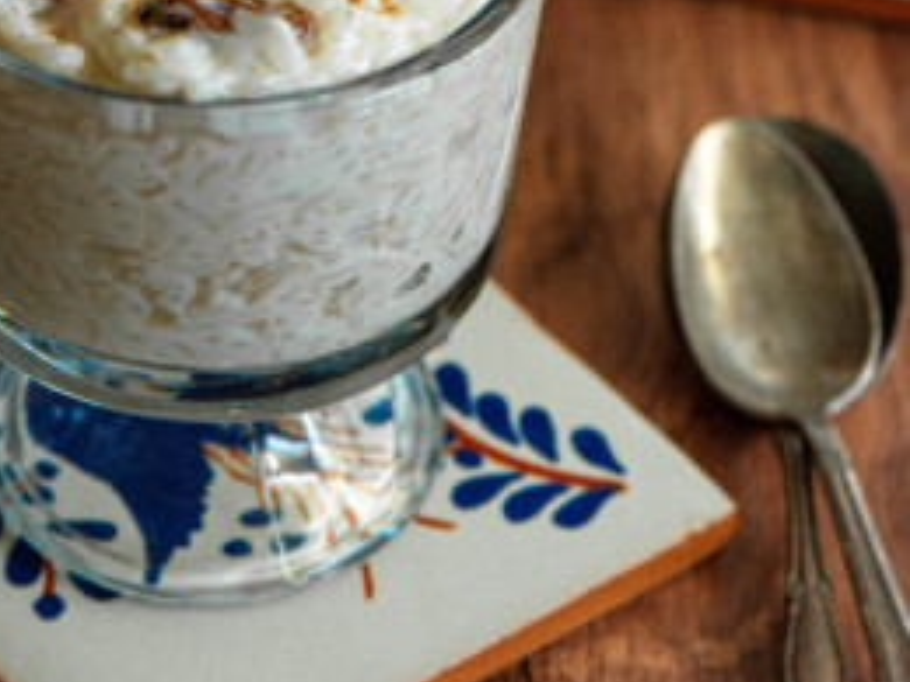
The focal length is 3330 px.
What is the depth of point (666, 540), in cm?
43.8
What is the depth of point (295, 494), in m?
0.45
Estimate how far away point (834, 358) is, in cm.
46.6
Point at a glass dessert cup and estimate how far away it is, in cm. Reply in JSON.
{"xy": [211, 267], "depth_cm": 38.3}
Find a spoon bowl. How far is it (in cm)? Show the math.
Position in the image: (771, 278)
Endpoints: (722, 120), (817, 410)
Span in the image = sqrt((817 - 722)^2 + (410 - 120)^2) = 305 px
Real span ≈ 4.4 cm
Distance = focal length * real span / span in the image = 3330 * 4.4 / 305 = 48.0 cm
